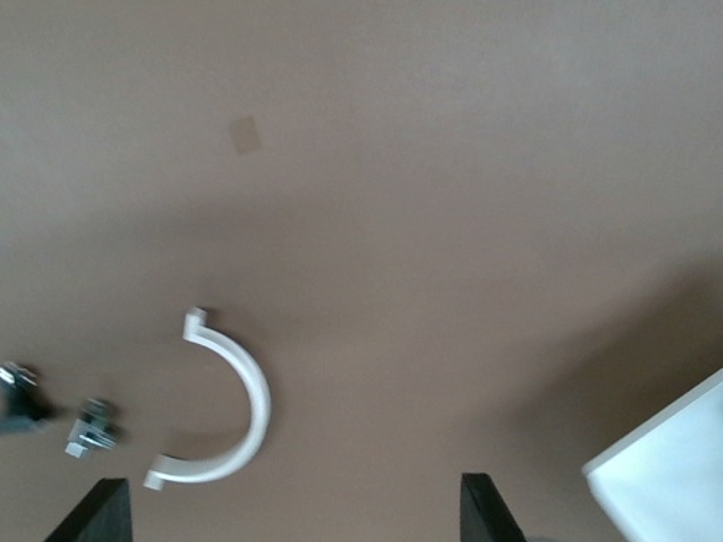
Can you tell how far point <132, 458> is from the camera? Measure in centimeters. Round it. 56 cm
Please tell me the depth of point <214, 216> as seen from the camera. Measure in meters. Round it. 0.50 m
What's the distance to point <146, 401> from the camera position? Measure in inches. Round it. 22 in
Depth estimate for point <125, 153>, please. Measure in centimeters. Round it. 49 cm
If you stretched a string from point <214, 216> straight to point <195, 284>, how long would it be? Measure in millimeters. 68 mm
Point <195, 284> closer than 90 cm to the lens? yes
